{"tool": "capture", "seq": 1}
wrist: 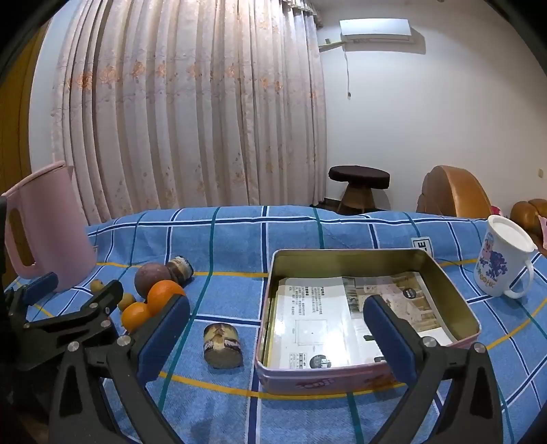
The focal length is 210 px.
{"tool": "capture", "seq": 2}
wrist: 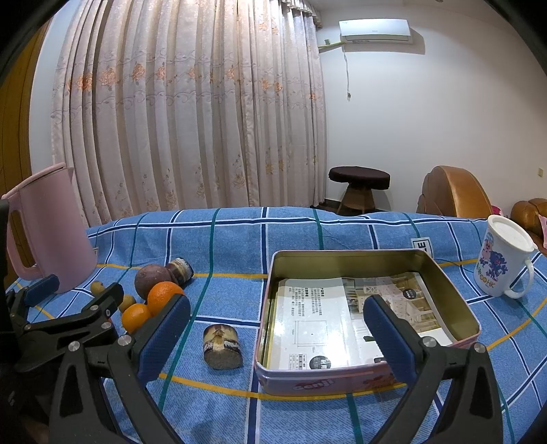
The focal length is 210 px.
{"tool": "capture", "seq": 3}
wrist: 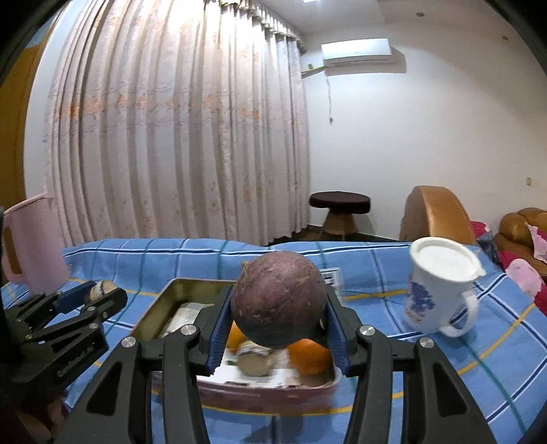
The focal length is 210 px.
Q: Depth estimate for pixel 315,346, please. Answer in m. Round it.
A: Approx. 0.16 meters
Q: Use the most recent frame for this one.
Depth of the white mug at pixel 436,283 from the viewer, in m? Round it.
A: Approx. 0.16 meters
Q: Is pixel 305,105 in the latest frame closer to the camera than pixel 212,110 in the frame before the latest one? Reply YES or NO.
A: NO
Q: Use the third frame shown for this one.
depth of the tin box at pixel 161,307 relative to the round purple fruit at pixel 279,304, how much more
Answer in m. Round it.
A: Approx. 0.14 meters
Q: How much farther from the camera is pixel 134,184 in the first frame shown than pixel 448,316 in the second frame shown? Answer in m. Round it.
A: 0.68 meters
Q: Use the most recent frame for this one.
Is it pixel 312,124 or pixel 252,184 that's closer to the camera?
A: Pixel 252,184
